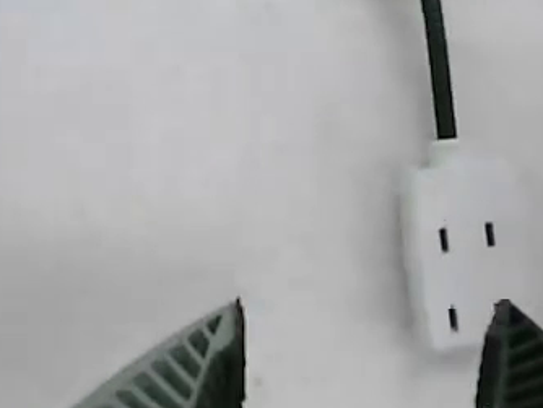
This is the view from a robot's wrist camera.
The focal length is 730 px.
The distance of the white socket @ column 462, row 246 from the spot at column 408, row 350 is about 3.5cm.
The range from the camera to the white socket @ column 462, row 246 is 20.9cm.
The photo places the spot at column 465, row 267 at a depth of 21.0cm.
The direct distance between the spot at column 252, row 270 and the spot at column 449, row 345 works out to 6.2cm.
Relative to the camera, the spot at column 449, row 345 sits at a depth of 21.4cm.
Measured point to point, the spot at column 176, row 138 and the spot at column 465, row 267 are 9.3cm apart.
The depth at the spot at column 299, row 343 is 22.4cm.
